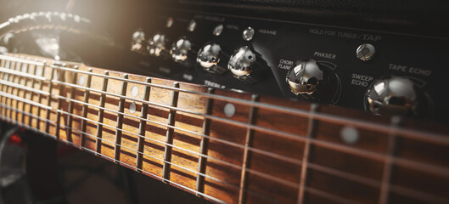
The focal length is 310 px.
Prompt: what is distance of the chrome knob at 392,96 to the camera
Tell me briefly.
Response: 115 millimeters, roughly.

Prompt: closer to camera: the surface at 402,131 or the surface at 289,127? Answer in a sentence.
Response: The surface at 402,131 is the nearer one.

Prompt: What distance separates the surface at 412,41 from the chrome knob at 392,96? Answer in a sentence.
Response: I'd say 33 millimeters.

Prompt: In the actual world, the surface at 327,94 is how far from the surface at 289,127? Tell me briefly.
Response: Straight line: 40 millimeters.

Prompt: Need depth of the surface at 412,41 from the camera. Answer in a sentence.
Response: It's 130 millimeters away.

